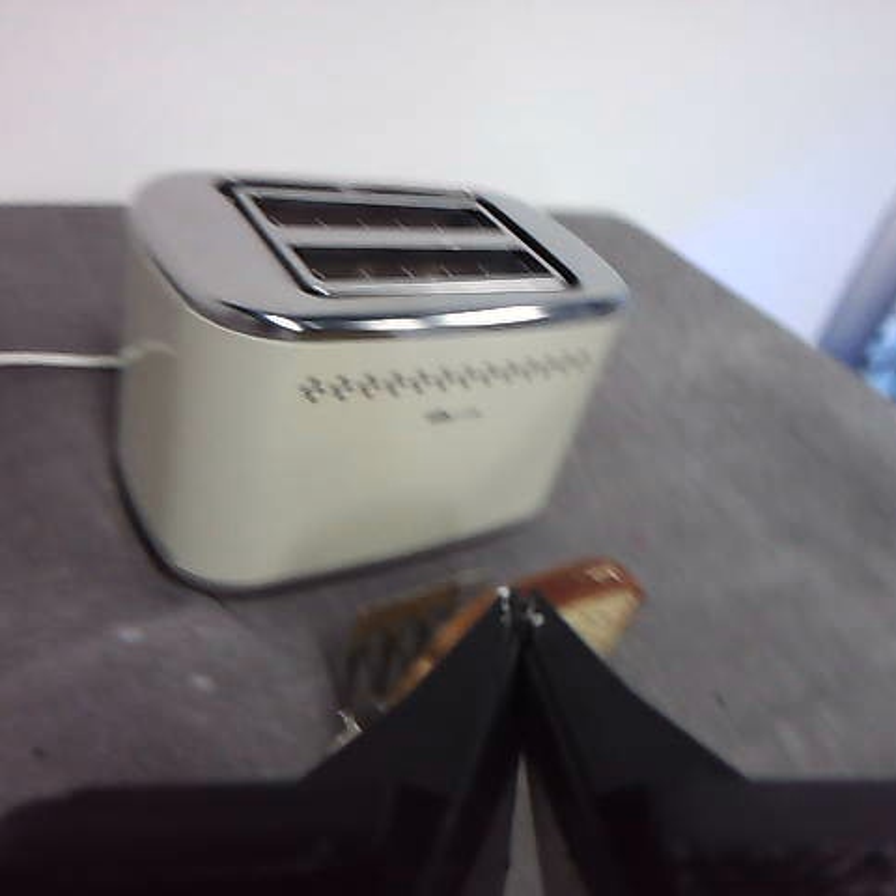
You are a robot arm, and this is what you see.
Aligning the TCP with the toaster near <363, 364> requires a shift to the left.
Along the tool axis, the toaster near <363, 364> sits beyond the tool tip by 248 mm.
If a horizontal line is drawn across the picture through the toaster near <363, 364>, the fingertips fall below it.
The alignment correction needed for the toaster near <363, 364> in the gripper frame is 69 mm left and 24 mm down.
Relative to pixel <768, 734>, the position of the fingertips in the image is higher.
